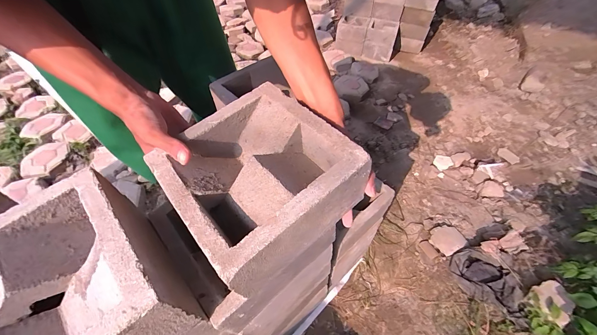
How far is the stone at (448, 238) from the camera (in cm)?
98.0
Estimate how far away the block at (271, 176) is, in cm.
34.1
